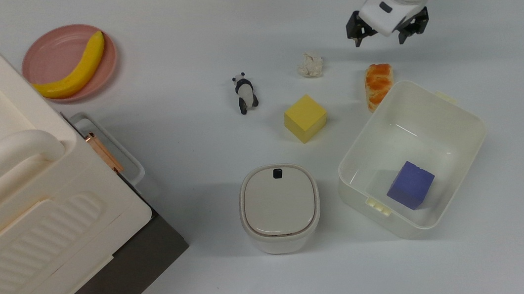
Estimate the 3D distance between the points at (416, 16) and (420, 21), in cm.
1.4
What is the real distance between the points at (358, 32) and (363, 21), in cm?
4.0
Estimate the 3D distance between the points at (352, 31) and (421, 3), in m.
0.16
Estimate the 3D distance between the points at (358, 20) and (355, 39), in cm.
7.8
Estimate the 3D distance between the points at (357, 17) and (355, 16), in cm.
0.7
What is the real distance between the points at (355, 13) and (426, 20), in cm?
13.5
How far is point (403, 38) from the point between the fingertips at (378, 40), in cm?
5.0
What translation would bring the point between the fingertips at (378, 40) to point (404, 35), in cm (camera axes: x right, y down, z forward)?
4.7, -0.4, -2.5
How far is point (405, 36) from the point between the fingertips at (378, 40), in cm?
5.8
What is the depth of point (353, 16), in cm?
82.4
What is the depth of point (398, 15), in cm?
70.8
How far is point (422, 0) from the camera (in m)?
0.70
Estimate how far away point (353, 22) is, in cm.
82.6
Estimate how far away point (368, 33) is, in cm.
84.7
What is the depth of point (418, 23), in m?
0.85
